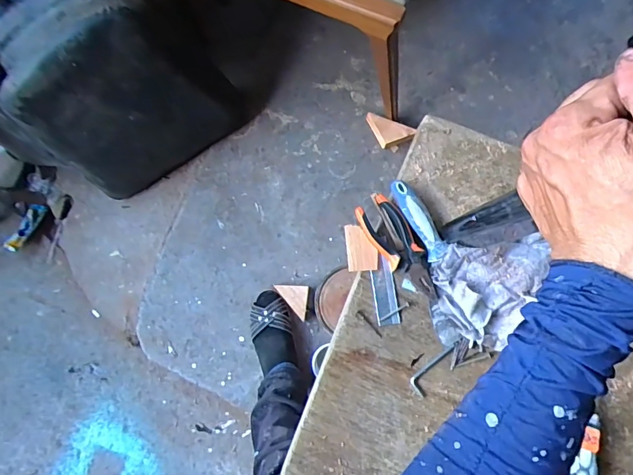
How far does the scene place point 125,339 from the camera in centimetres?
121.1

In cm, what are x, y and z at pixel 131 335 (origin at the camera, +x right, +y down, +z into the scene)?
(-52.8, 27.9, 121.1)

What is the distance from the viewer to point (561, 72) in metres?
1.161

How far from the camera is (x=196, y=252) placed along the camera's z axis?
1.114 metres

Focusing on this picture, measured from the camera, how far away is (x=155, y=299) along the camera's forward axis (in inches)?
44.06

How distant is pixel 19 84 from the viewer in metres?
0.856

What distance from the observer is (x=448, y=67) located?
1177mm

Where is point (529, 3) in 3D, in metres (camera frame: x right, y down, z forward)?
(0.601, -0.660, 1.197)

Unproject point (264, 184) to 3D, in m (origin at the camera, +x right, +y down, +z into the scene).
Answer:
(-0.140, -0.142, 1.129)

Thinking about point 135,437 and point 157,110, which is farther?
point 135,437

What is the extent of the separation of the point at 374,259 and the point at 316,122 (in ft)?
2.145

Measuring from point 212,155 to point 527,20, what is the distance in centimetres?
95.9

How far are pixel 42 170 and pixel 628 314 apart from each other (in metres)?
1.524

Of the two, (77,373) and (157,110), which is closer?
(157,110)

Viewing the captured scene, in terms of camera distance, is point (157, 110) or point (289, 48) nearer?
point (157, 110)

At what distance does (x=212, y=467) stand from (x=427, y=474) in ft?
3.609

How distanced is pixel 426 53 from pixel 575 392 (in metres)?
1.158

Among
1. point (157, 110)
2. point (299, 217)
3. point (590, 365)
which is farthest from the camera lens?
point (299, 217)

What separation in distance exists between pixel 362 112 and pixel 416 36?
280 mm

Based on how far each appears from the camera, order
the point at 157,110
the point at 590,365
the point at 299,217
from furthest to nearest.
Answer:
the point at 299,217, the point at 157,110, the point at 590,365

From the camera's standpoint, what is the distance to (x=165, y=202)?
116.6 cm

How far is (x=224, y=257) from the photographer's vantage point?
111.0 cm

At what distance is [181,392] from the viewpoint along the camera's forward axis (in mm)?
1188
